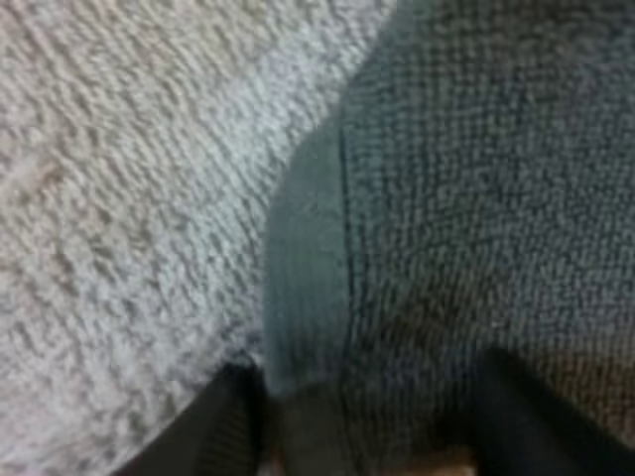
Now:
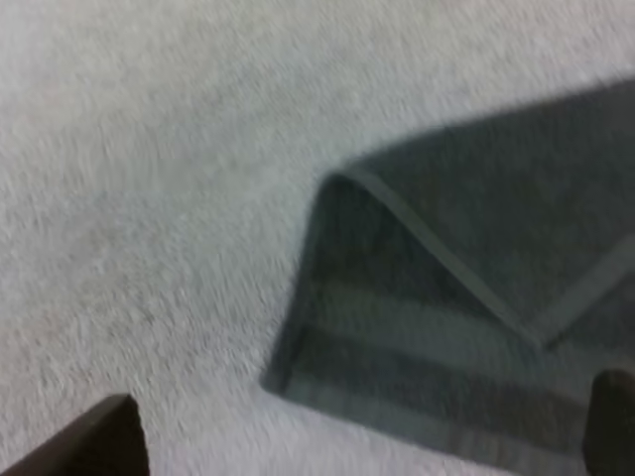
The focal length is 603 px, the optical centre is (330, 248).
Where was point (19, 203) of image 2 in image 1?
out of view
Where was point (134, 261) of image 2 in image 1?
out of view
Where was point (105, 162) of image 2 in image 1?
out of view
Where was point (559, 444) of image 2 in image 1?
out of view
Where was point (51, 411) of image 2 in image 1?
out of view
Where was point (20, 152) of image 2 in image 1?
out of view
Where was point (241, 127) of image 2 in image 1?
out of view
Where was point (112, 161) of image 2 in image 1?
out of view
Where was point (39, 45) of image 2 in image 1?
out of view
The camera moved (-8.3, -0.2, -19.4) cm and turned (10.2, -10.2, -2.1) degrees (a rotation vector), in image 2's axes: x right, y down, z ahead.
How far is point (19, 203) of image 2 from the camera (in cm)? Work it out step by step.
In image 1: out of view, so can't triangulate
Depth by eye ≈ 24.6 cm
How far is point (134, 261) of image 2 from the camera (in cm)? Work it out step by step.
In image 1: out of view, so can't triangulate
Depth by eye ≈ 24.8 cm
